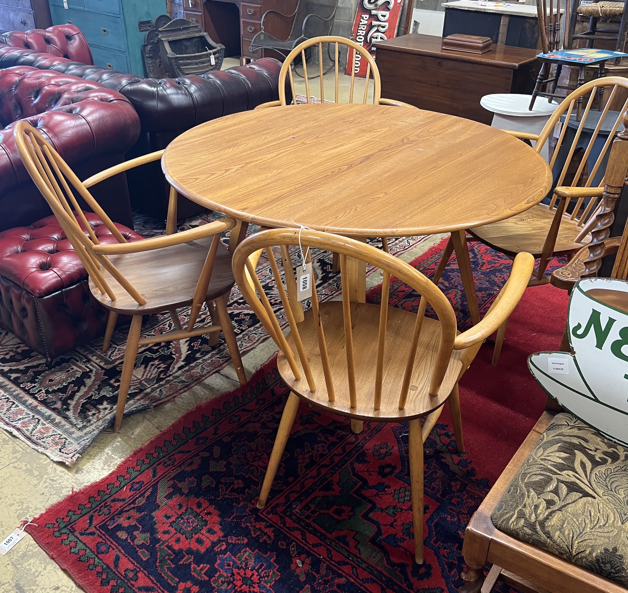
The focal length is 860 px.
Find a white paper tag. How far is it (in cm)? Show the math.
Location: (304, 281)
Opposite edges: (303, 300), (306, 264)
Size in pixels = √((306 − 303)² + (300 − 264)²) = 36 px
Real size ≈ 8.6 cm
Distance from the camera = focal length × real size / size in pixels = 860 × 8.6 / 36 = 205.4 cm
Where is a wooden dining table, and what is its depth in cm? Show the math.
Location: (359, 173)
Opposite edges: (161, 160), (551, 185)
Size in pixels = √((551 − 161)² + (185 − 160)²) = 391 px
Real size ≈ 110.2 cm
Distance from the camera = focal length × real size / size in pixels = 860 × 110.2 / 391 = 242.4 cm
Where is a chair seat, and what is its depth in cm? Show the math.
Location: (369, 363)
Opposite edges: (281, 353), (459, 372)
Size in pixels = √((459 − 281)² + (372 − 353)²) = 179 px
Real size ≈ 44.9 cm
Distance from the camera = focal length × real size / size in pixels = 860 × 44.9 / 179 = 215.7 cm
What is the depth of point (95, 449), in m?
2.47
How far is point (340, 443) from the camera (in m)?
2.48
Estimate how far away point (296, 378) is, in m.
2.07
